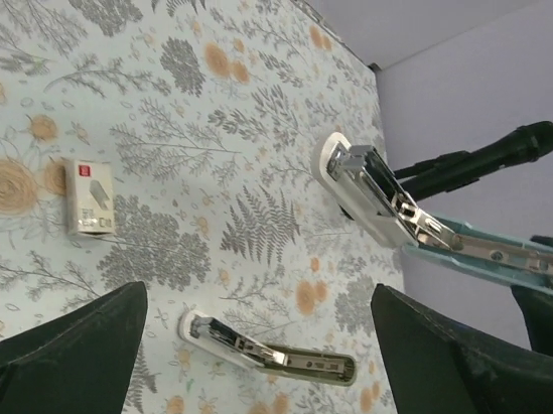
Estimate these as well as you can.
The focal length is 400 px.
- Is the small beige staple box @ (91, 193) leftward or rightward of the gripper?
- left
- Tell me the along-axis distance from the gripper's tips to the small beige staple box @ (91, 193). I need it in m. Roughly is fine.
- 0.14 m
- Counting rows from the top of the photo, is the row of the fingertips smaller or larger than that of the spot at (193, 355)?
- smaller
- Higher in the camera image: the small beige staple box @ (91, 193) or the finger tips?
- the small beige staple box @ (91, 193)
